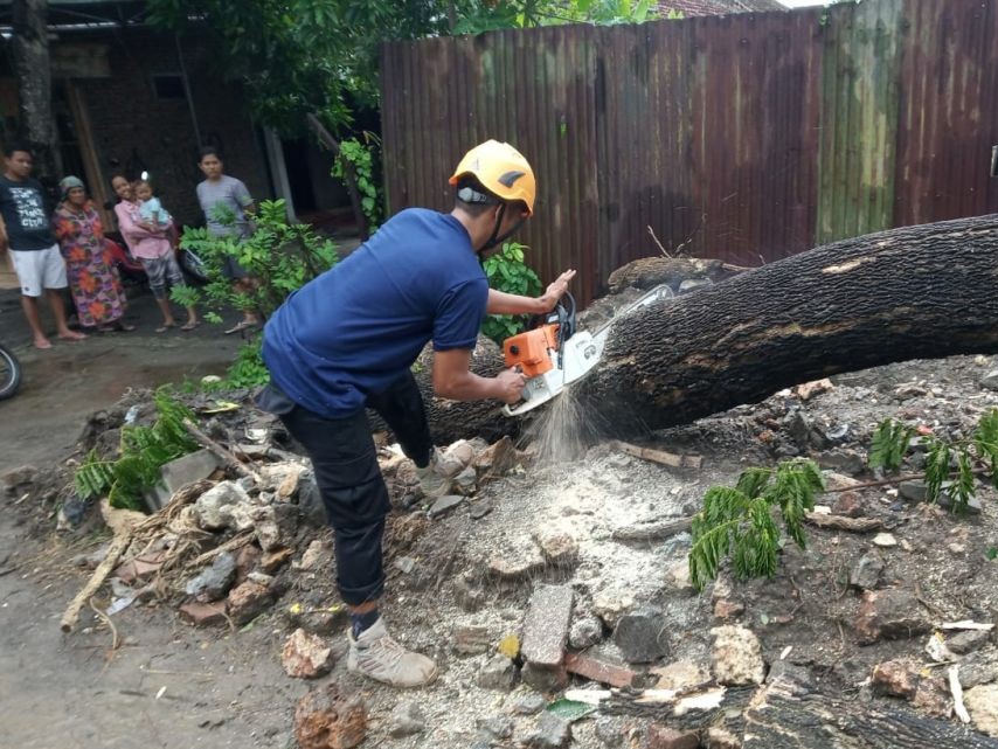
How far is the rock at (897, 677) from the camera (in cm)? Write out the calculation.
Edge pixels: (871, 679), (919, 679)
True size: about 14.8 cm
Size in pixels = 919 - 871 = 48 px
Focal length: about 820 px
Distance = focal length * true size / size in pixels = 820 * 14.8 / 48 = 252.8 cm
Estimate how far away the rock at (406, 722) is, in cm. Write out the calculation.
Edge pixels: (389, 720), (425, 720)
True size: about 13.1 cm
Size in pixels = 425 - 389 = 36 px
Distance = focal length * true size / size in pixels = 820 * 13.1 / 36 = 298.4 cm
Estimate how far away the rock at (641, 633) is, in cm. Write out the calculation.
Edge pixels: (612, 636), (669, 636)
True size: about 20.7 cm
Size in pixels = 669 - 612 = 57 px
Distance = focal length * true size / size in pixels = 820 * 20.7 / 57 = 297.8 cm
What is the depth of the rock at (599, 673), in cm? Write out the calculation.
Edge pixels: (565, 660), (633, 681)
True size: about 25.5 cm
Size in pixels = sqrt((633 - 565)^2 + (681 - 660)^2) = 71 px
Distance = focal length * true size / size in pixels = 820 * 25.5 / 71 = 294.5 cm
